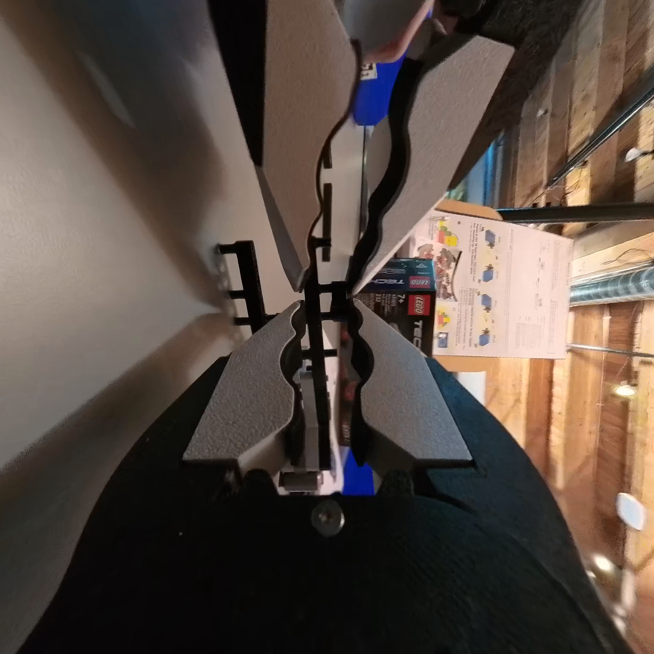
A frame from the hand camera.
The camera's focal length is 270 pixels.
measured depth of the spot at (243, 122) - 80 mm.
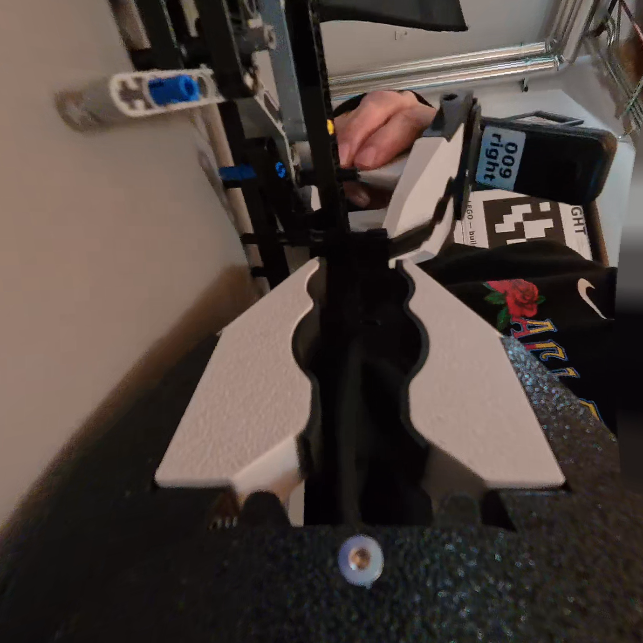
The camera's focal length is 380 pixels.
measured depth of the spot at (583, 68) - 3197 mm.
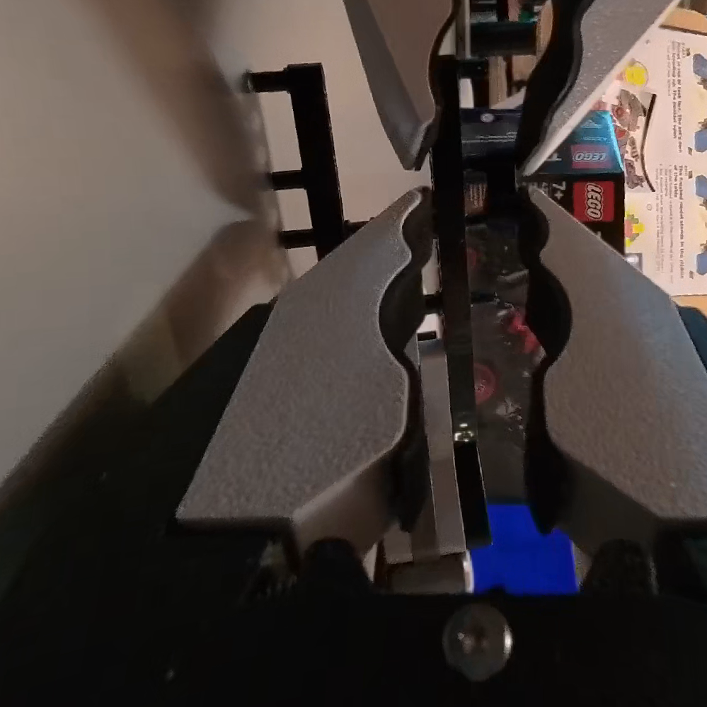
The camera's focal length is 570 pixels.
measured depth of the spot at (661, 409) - 71 mm.
